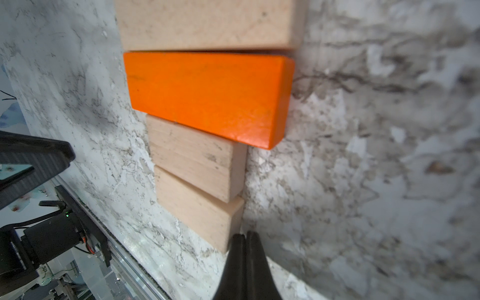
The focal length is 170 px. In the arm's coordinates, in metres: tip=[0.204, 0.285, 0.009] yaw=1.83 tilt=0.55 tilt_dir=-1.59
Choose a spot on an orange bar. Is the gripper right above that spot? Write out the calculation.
Orange bar: at (224, 94)
Going straight down, the gripper lands at: (246, 238)
Offset right in the picture ≈ -0.001 m
Offset up in the picture ≈ 0.077 m
Picture right, in the arm's axes = (cos(yaw), sin(yaw)) = (cos(1.83), sin(1.83)) = (-0.256, 0.967)
Picture up, in the arm's axes = (-sin(yaw), cos(yaw)) = (-0.967, -0.256)
Move = offset right × picture right + offset up × picture up = -0.001 × (-0.256, 0.967) + 0.077 × (-0.967, -0.256) = (-0.074, -0.021) m
New position = tip + move = (0.204, 0.285) + (-0.074, -0.021) = (0.130, 0.264) m
Distance to move = √((-0.074)² + (-0.021)²) = 0.077 m
Lined up (within 0.02 m)? 0.077 ≥ 0.02, so no
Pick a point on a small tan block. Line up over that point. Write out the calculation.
Small tan block: at (212, 217)
Going straight down, the gripper lands at: (246, 238)
Offset right in the picture ≈ -0.012 m
Offset up in the picture ≈ 0.021 m
Picture right, in the arm's axes = (cos(yaw), sin(yaw)) = (cos(1.83), sin(1.83)) = (-0.256, 0.967)
Picture up, in the arm's axes = (-sin(yaw), cos(yaw)) = (-0.967, -0.256)
Move = offset right × picture right + offset up × picture up = -0.012 × (-0.256, 0.967) + 0.021 × (-0.967, -0.256) = (-0.017, -0.017) m
New position = tip + move = (0.204, 0.285) + (-0.017, -0.017) = (0.187, 0.268) m
Distance to move = √((-0.017)² + (-0.017)²) = 0.024 m
Lined up before the move (within 0.02 m)? 0.024 ≥ 0.02, so no
